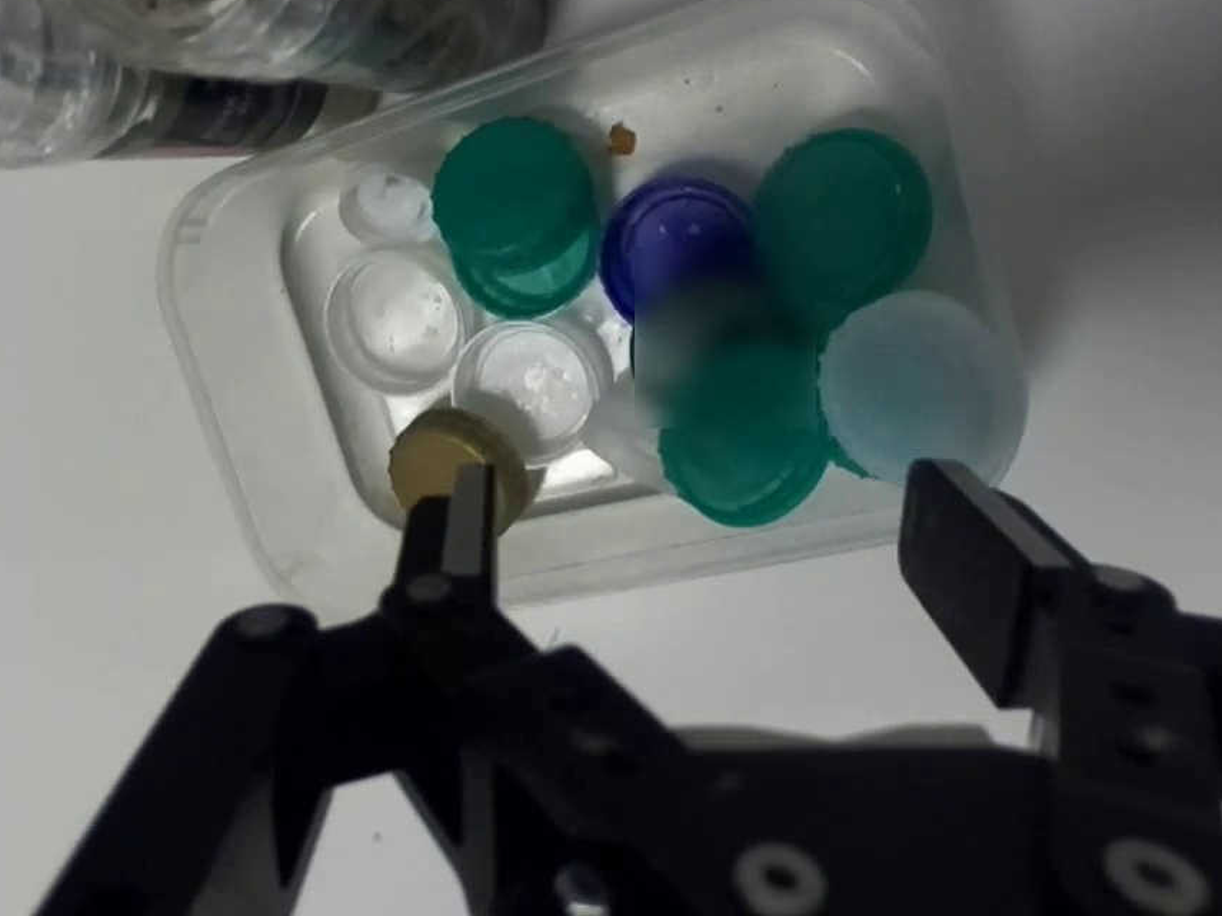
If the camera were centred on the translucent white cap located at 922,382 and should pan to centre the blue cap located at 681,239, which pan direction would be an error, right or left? Right
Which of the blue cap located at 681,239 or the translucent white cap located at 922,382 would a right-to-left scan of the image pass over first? The translucent white cap
